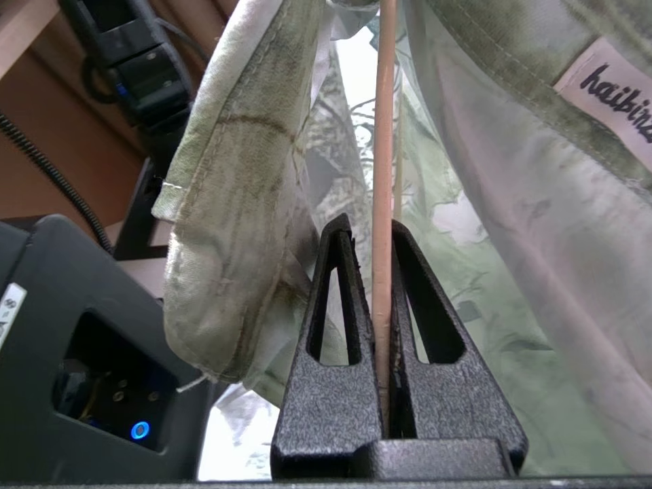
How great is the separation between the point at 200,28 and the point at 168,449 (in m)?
1.159

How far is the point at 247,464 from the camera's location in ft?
1.202

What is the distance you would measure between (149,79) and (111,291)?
0.273 meters

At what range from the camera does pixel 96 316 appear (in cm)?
28.6

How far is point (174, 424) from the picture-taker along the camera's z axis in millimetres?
368

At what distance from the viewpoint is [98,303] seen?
0.289 m

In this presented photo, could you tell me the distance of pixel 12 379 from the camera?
0.728 feet

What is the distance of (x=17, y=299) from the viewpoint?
0.229 m

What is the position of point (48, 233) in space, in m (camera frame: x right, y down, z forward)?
(-0.158, -0.006, 0.251)

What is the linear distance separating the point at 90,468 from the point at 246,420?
144 millimetres

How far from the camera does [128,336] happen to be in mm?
315

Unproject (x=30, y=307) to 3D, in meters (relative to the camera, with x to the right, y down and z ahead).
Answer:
(-0.159, 0.034, 0.237)

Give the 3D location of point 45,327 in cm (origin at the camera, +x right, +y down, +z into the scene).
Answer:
(-15.6, 4.6, 24.4)

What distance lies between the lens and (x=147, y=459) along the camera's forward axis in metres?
0.327

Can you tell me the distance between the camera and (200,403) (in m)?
0.406
